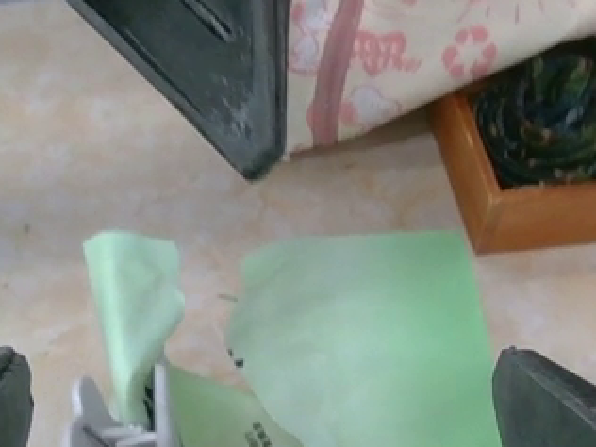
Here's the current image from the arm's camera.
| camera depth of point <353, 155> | 513 mm. |
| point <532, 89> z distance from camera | 453 mm. |
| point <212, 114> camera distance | 225 mm. |
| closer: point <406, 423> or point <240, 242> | Point <406, 423>. |
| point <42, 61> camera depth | 570 mm. |
